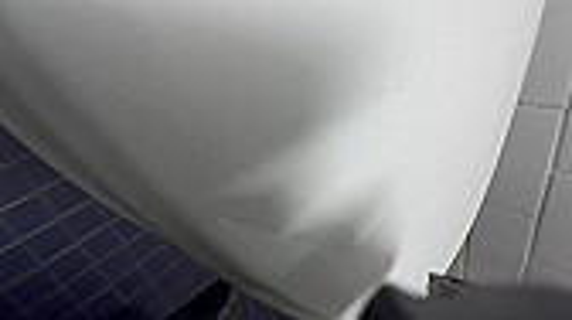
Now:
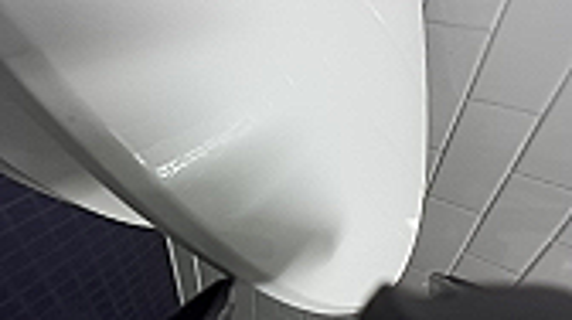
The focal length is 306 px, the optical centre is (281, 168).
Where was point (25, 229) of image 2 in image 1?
[184, 264]
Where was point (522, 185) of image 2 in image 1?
out of view
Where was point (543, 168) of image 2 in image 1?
out of view
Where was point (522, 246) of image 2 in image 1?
out of view
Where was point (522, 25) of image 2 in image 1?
out of view
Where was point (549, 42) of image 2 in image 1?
out of view
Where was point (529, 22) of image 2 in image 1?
out of view
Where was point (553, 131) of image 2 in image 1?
out of view
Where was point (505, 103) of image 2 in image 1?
out of view
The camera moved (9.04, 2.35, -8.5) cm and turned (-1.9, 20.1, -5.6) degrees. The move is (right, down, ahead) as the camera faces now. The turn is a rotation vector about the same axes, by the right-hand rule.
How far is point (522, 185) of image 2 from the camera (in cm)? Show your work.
Same point in image 1: out of view, so can't triangulate
Depth ≈ 37.6 cm
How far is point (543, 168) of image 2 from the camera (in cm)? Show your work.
Same point in image 1: out of view, so can't triangulate
Depth ≈ 35.5 cm
